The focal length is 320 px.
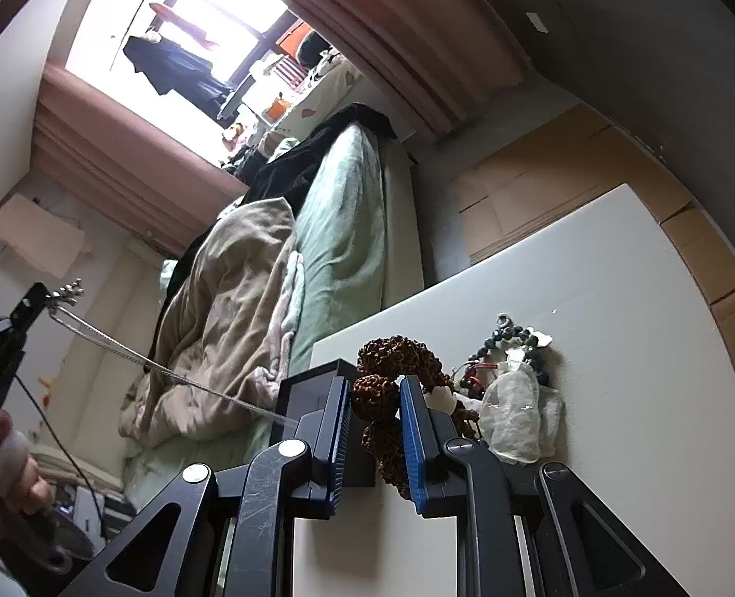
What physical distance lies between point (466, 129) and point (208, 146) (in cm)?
181.9

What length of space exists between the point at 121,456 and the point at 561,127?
2.766 meters

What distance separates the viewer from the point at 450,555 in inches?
6.78

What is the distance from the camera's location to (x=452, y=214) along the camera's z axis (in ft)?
3.640

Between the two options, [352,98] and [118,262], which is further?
[118,262]

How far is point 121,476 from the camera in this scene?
1.297 meters

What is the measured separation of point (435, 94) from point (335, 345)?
1.329 m

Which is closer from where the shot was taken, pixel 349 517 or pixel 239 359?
pixel 349 517

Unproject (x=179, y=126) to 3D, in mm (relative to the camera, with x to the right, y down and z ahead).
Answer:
(-1242, -1140, 1625)

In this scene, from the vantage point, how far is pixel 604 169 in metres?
0.685

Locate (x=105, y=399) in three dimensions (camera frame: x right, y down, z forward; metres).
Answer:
(-1.741, 0.653, 1.511)

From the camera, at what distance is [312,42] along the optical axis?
4.090 ft

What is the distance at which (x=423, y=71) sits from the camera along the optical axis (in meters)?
1.131

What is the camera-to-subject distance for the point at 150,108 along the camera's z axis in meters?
1.439

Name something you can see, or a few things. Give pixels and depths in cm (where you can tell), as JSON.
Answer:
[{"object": "brown knobbly bead bracelet", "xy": [393, 369]}, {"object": "dark bead bracelet", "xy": [512, 337]}, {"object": "silver chain", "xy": [159, 363]}, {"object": "clear plastic bag", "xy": [515, 415]}, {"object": "white table", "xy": [601, 312], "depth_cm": 18.8}, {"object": "box", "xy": [310, 389], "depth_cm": 33.1}]

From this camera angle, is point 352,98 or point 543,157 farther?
point 352,98

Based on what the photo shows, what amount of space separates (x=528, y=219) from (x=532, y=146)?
362mm

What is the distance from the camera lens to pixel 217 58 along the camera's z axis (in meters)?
1.786
